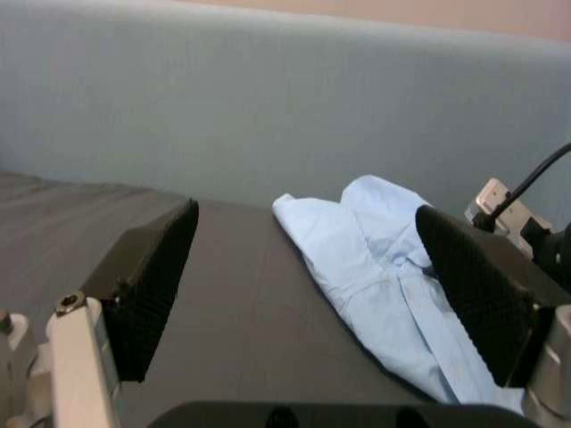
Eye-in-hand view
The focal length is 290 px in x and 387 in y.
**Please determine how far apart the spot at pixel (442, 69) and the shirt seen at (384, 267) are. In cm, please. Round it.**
41 cm

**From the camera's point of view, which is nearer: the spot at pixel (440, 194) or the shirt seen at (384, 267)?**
The shirt seen at (384, 267)

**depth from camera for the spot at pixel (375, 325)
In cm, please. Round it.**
37 cm

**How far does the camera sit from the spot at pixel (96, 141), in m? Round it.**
0.74 m

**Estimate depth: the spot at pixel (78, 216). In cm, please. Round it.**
59 cm

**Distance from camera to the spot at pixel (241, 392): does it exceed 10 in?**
Yes

